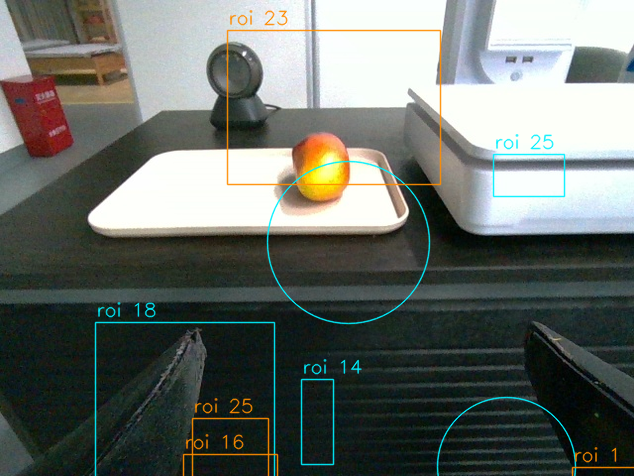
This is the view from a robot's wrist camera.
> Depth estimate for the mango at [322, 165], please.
0.393 meters.
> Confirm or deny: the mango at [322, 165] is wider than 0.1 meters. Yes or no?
No.
